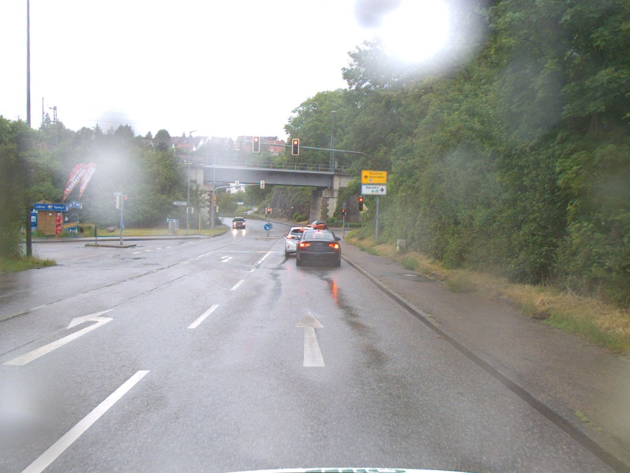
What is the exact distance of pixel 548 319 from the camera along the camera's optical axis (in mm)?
11367

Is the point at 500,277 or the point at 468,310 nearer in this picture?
the point at 468,310

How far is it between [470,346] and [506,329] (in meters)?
1.81

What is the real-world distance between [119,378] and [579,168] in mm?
8974

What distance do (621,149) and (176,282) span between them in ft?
37.1

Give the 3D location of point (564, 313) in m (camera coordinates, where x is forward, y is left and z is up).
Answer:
(11.04, -4.35, -1.27)

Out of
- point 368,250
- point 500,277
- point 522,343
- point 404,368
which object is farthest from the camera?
point 368,250

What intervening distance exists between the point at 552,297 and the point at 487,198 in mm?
6265

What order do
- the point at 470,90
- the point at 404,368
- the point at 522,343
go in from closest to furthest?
the point at 404,368, the point at 522,343, the point at 470,90

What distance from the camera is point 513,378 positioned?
6.43 metres

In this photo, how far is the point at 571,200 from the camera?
1329 centimetres

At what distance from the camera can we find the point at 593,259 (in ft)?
38.7

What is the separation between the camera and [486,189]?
17576 mm

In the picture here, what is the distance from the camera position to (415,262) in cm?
2445

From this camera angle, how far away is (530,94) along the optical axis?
14217 millimetres

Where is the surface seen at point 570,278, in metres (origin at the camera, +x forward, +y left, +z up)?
(13.34, -5.39, -0.85)

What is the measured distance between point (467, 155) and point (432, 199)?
16.0ft

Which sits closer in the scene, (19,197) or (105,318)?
(105,318)

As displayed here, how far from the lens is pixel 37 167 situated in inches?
885

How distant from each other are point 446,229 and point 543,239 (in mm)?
9322

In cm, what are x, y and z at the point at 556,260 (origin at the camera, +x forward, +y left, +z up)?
(1410, -537, -51)

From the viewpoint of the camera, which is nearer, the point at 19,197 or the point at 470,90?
the point at 19,197

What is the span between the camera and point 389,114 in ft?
161
